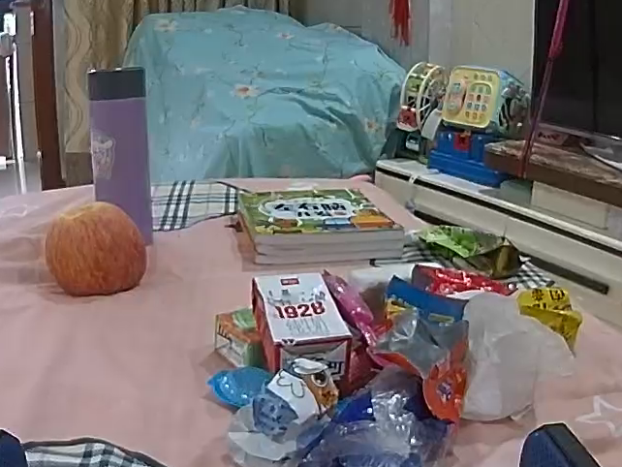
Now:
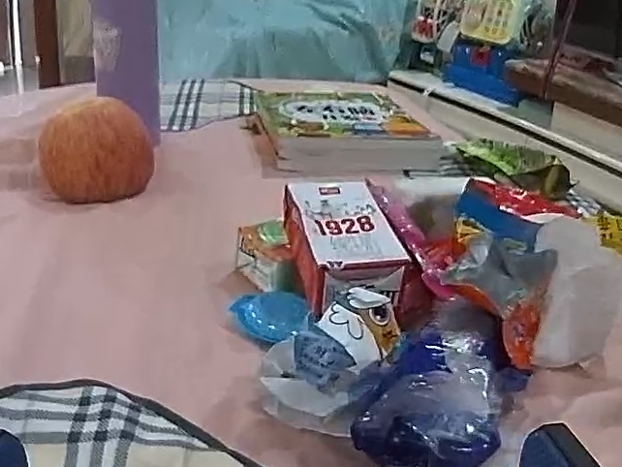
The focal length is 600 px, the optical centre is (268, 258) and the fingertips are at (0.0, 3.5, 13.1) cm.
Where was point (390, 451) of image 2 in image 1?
out of view
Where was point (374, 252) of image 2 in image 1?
[322, 331]
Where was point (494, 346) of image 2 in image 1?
[417, 401]
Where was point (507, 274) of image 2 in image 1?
[436, 344]
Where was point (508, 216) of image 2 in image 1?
[433, 295]
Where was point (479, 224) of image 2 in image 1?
[406, 303]
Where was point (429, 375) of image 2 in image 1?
[357, 424]
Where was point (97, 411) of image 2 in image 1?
[97, 461]
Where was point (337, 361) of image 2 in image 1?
[284, 415]
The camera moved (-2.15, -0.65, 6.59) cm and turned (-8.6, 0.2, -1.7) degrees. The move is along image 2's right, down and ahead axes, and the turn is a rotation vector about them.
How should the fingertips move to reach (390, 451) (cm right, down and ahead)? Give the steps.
Same point in image 1: out of view, so can't triangulate
Depth by eye ≈ 22.6 cm
Right of the camera ≈ 4.8 cm
Down from the camera ≈ 7.7 cm
Offset = (right, down, depth) − fingertips = (4.8, 7.7, 22.6) − (0.0, 3.5, 13.1) = (4.8, 4.2, 9.5) cm
Between the fingers? no
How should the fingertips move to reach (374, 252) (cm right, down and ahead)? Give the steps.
Same point in image 1: (322, 331)
Lens distortion: small
With the camera's turn undone = (322, 331) rotated by (8.6, -0.2, 1.7) degrees = (319, 242)
Parallax in x = 319 − 374 = -55 px
Pixels from centre = 319 − 268 = 51 px
Depth = (focal length × move right − pixels from centre × move ahead) / parallax = (600 × (-2.15) − 51 × 6.59) / (-55) = (-1290 − 336.09) / (-55) = -1626.09 / (-55) = 29.6 cm
Right of the camera = (x − centre x) × depth / focal length = (374 − 268) × 29.6 / 600 = 5.2 cm
Down from the camera = (y − centre y) × depth / focal length = (252 − 258) × 29.6 / 600 = -0.3 cm
Offset = (right, down, depth) − fingertips = (5.2, -0.3, 29.6) − (0.0, 3.5, 13.1) = (5.2, -3.8, 16.5) cm
Between the fingers? no
